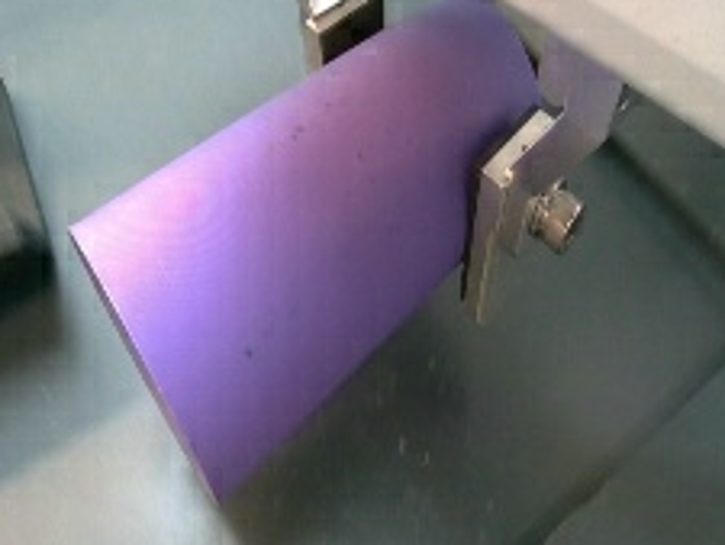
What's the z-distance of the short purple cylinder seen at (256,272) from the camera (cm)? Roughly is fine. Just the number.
10

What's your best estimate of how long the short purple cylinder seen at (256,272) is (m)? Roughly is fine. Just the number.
0.09

